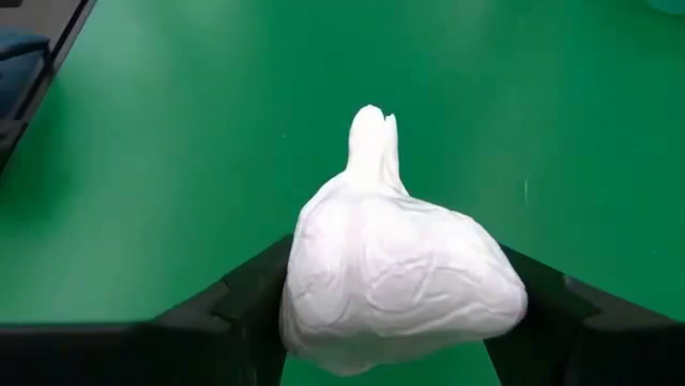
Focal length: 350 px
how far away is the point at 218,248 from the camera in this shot Looking through the camera, the point at 218,248 is about 170 mm away.
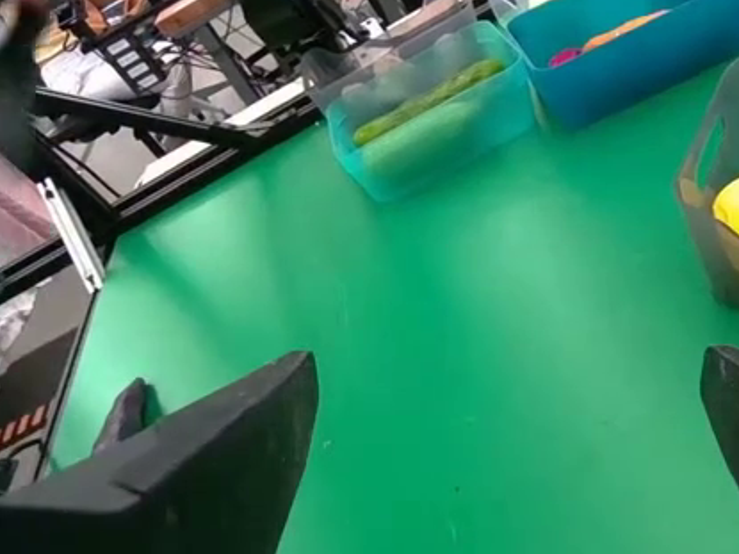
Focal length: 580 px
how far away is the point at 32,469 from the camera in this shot Looking through the camera, the point at 32,469 is about 556 mm away.
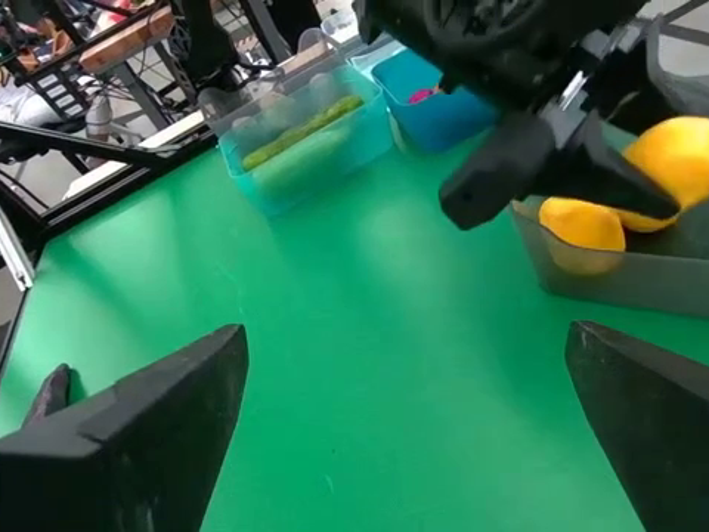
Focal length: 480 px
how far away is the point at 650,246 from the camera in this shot Looking through the camera, the point at 650,246 is about 335 mm away.
